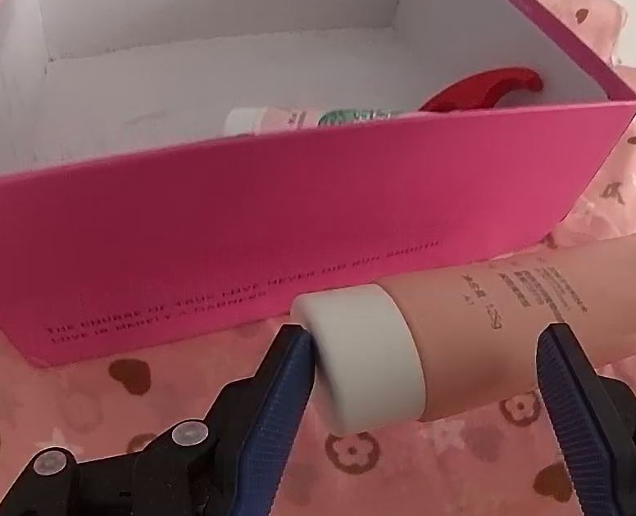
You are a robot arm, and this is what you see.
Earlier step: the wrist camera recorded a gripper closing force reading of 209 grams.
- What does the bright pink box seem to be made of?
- It seems to be made of cardboard.
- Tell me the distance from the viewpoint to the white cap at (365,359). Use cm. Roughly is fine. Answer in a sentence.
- The picture puts the white cap at (365,359) at a depth of 12 cm.
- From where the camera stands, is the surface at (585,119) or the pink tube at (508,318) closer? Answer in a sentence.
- Checking the surface at (585,119) against the pink tube at (508,318), the one with less depth is the pink tube at (508,318).
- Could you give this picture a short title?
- Gripper reaching beside an open box
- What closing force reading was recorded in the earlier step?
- 209 grams
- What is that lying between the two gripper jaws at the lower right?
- It is a peach-pink tube with a white cap.
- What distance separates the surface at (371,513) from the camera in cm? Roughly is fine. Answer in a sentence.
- From the viewpoint of this photo, the surface at (371,513) is 17 cm away.
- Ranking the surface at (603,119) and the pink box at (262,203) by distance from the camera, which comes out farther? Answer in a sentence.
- Between the surface at (603,119) and the pink box at (262,203), the greater distance from the camera belongs to the surface at (603,119).
